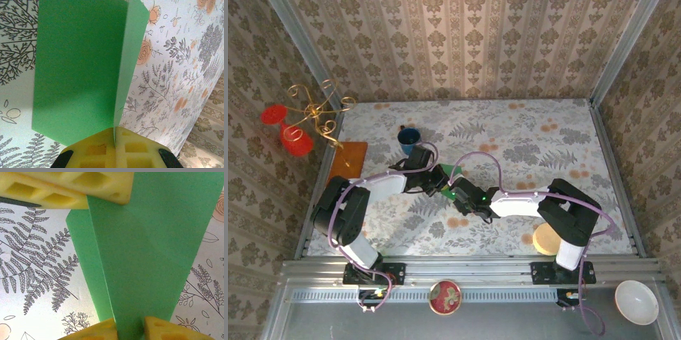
how much to nudge the hand left or right for the green paper at (150, 248)
11 millimetres to the right
How far forward along the tool axis does the green paper at (150, 248) sit relative to the gripper's fingertips?
A. 11 millimetres B. 43 millimetres C. 22 millimetres D. 83 millimetres
C.
What's the image-vertical offset of the green paper at (150, 248) from the gripper's line in the wrist camera?
A. 39 millimetres up B. 39 millimetres down
A.
